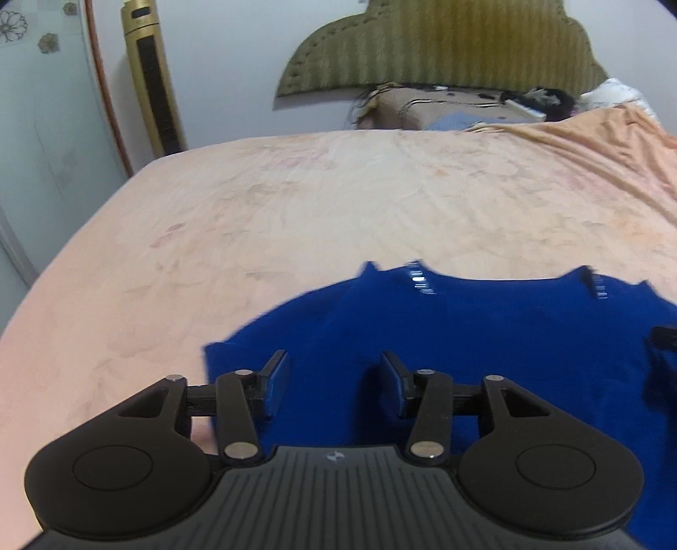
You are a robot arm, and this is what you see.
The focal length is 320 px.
distance from camera to the point at (243,351)?
a: 18.1 cm
b: 75.8 cm
c: 47.0 cm
d: 29.2 cm
a: 18.1 cm
So how far is the peach bedsheet at (338,202) from the point at (347,103)?
a: 267.4 cm
b: 169.4 cm
c: 107.3 cm
c: 107.3 cm
Can you tell if the peach bedsheet at (338,202) is closer to the camera than the small royal-blue garment at (487,329)?
a: Yes
b: No
b: No
How much depth separates the point at (412,379) from the point at (569,106)?
a: 253.9 cm
b: 62.8 cm
c: 31.2 cm
d: 126.2 cm
b: 62.8 cm
Can you tell if the gold tower fan at (152,80) is closer to the camera than the olive padded headboard at (444,42)?
a: No
b: Yes
b: Yes
How long would a straight line from the gold tower fan at (152,80) to the point at (569,106) be?
a: 142.2 cm
b: 93.4 cm
a: 142.2 cm
